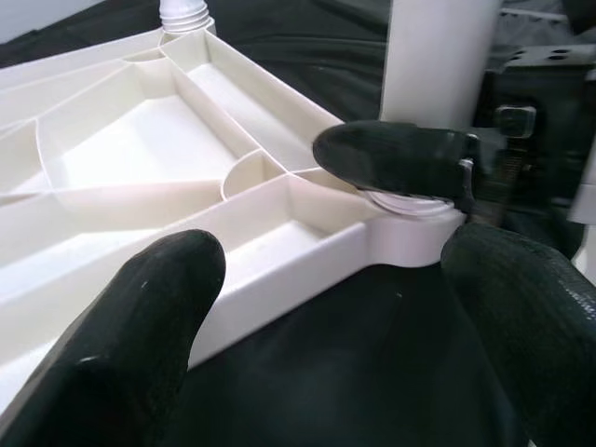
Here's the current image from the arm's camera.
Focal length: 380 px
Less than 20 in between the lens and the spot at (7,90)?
Yes
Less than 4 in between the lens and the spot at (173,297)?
Yes
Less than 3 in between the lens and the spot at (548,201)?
No
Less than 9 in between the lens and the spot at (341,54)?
No
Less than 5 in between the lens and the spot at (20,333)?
No
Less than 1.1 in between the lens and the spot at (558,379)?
No
